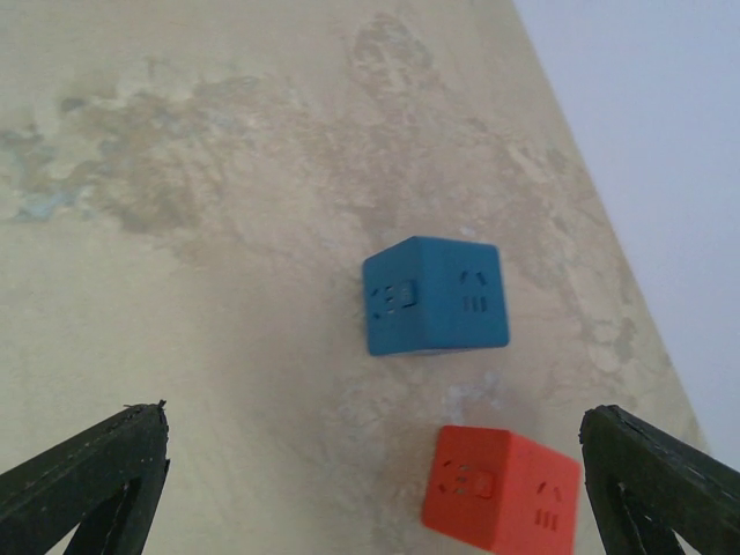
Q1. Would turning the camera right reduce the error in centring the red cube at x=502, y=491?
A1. Yes

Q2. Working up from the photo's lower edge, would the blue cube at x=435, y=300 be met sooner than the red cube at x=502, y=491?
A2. No

